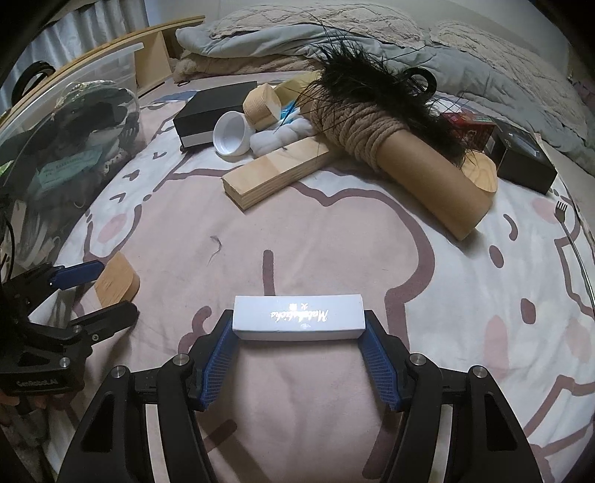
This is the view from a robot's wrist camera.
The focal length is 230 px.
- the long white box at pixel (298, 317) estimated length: 0.06m
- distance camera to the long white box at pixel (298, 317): 0.10m
